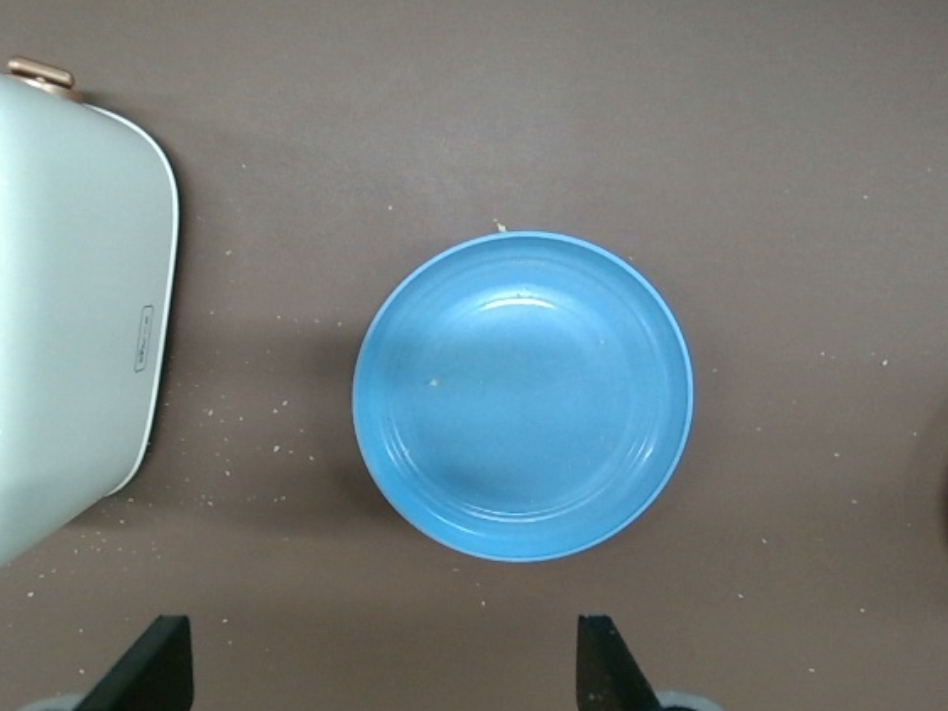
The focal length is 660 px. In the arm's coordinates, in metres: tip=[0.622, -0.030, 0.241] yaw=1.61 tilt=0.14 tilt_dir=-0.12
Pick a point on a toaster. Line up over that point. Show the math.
Toaster: at (29, 205)
Spot straight below the gripper: (420, 396)
Error right in the picture ≈ -0.140 m
Error up in the picture ≈ 0.112 m
Picture right, in the arm's axes = (cos(yaw), sin(yaw)) = (cos(1.61), sin(1.61)) = (-0.039, 0.999)
Picture up, in the arm's axes = (-sin(yaw), cos(yaw)) = (-0.999, -0.039)
Move = error right * picture right + error up * picture up = -0.140 * (-0.039, 0.999) + 0.112 * (-0.999, -0.039) = (-0.106, -0.144) m
Goal = tip + move = (0.622, -0.030) + (-0.106, -0.144) = (0.516, -0.174) m
Distance to move = sqrt((-0.106)^2 + (-0.144)^2) = 0.179 m
Lined up before moving (within 0.02 m)? 0.179 >= 0.02, so no
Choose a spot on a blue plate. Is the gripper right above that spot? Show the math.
Blue plate: at (521, 399)
Spot straight below the gripper: (420, 396)
Error right in the picture ≈ 0.061 m
Error up in the picture ≈ -0.002 m
Picture right, in the arm's axes = (cos(yaw), sin(yaw)) = (cos(1.61), sin(1.61)) = (-0.039, 0.999)
Picture up, in the arm's axes = (-sin(yaw), cos(yaw)) = (-0.999, -0.039)
Move = error right * picture right + error up * picture up = 0.061 * (-0.039, 0.999) + (-0.002) * (-0.999, -0.039) = (0.000, 0.061) m
Goal = tip + move = (0.622, -0.030) + (0.000, 0.061) = (0.622, 0.031) m
Distance to move = sqrt(0.000^2 + 0.061^2) = 0.061 m
Lined up (within 0.02 m)? 0.061 >= 0.02, so no
